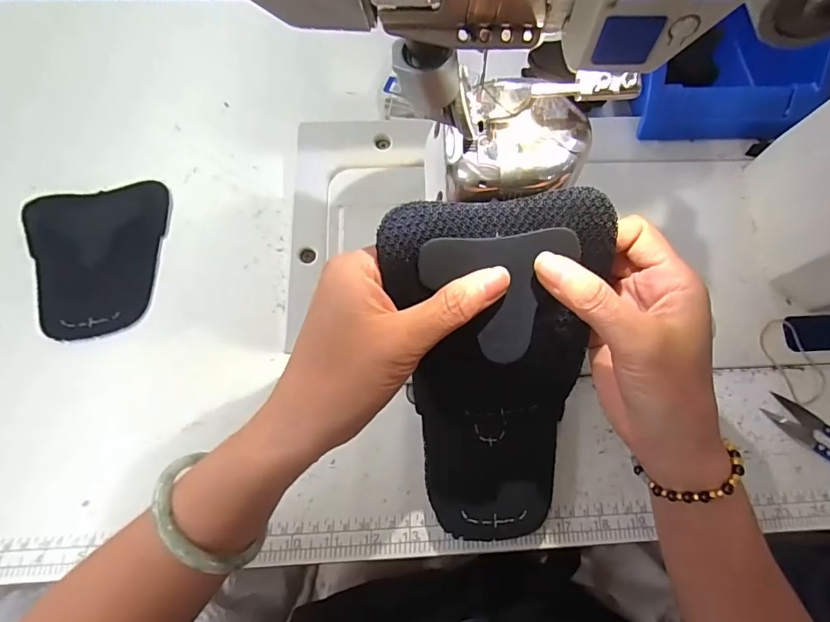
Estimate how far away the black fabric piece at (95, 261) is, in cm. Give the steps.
Endpoints: (95, 193), (95, 337)
Physical size ≈ 11.6 cm
Apparent size = 337 - 193 = 144 px
Focal length ≈ 470 px
Depth = focal length × physical size / apparent size = 470 × 11.6 / 144 = 37.9 cm
